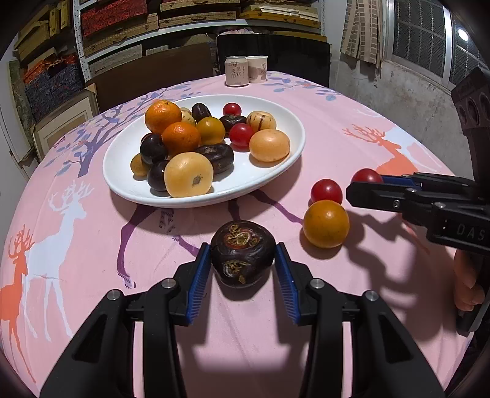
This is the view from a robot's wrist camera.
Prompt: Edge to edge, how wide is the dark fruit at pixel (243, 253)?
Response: ~4.1cm.

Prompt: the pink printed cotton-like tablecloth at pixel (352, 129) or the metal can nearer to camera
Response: The pink printed cotton-like tablecloth.

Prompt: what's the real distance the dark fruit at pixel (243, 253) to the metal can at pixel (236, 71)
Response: ~49.2cm.

